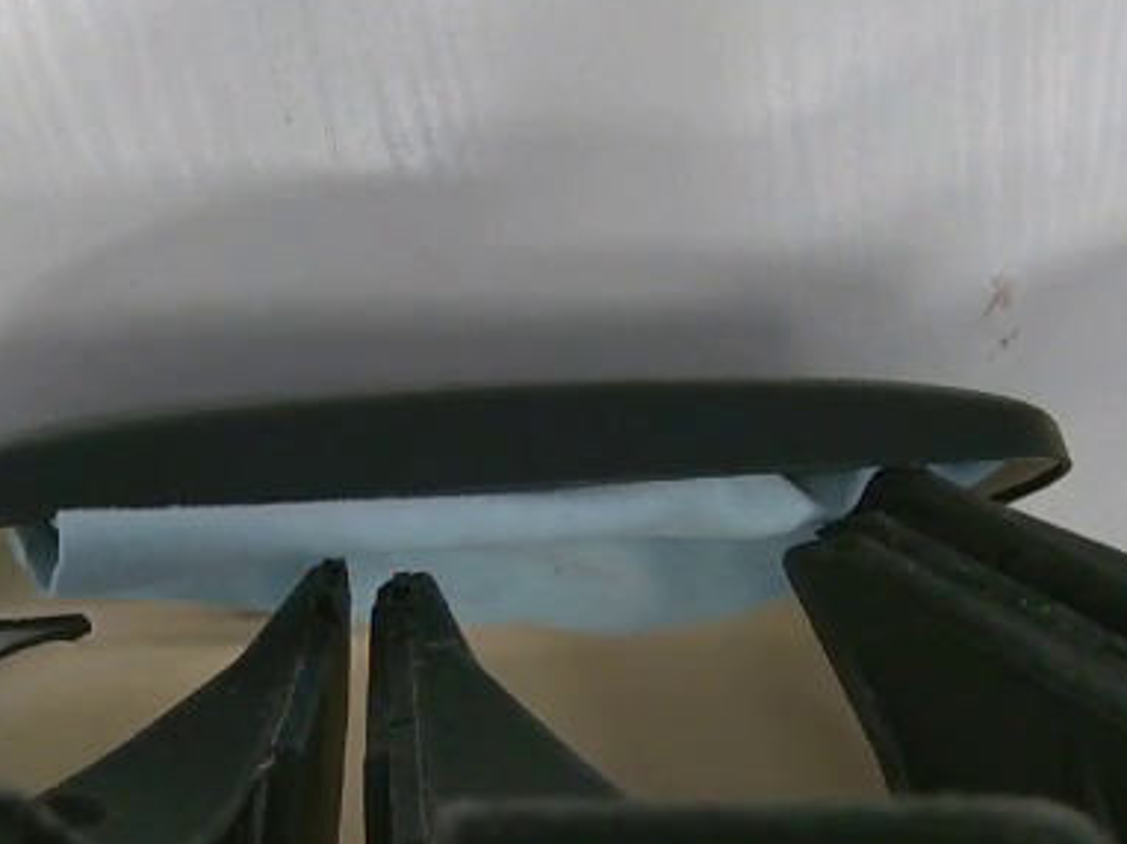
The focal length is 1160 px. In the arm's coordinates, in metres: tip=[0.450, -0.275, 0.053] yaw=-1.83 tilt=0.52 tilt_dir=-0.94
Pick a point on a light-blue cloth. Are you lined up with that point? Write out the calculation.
Light-blue cloth: at (653, 582)
Spot straight below the gripper: (310, 488)
Gap right in the image ≈ 0.045 m
Gap up in the image ≈ -0.012 m
Image right, in the arm's axes = (cos(yaw), sin(yaw)) = (cos(-1.83), sin(-1.83)) = (-0.256, -0.967)
Image up, in the arm's axes = (-sin(yaw), cos(yaw)) = (0.967, -0.256)
Move = gap right · image right + gap up · image up = 0.045 · (-0.256, -0.967) + (-0.012) · (0.967, -0.256) = (-0.023, -0.040) m
New position = tip + move = (0.450, -0.275) + (-0.023, -0.040) = (0.427, -0.315) m
Length of the move = √((-0.023)² + (-0.040)²) = 0.046 m
Lined up (within 0.02 m)? 0.046 ≥ 0.02, so no
